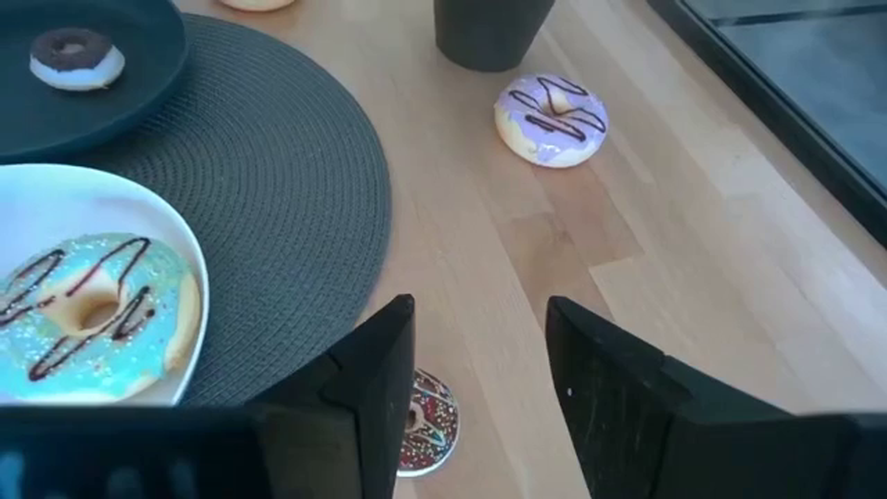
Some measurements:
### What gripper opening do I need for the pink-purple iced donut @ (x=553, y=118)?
About 8.1cm.

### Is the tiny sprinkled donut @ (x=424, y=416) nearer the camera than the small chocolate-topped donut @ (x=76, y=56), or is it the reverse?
The tiny sprinkled donut.

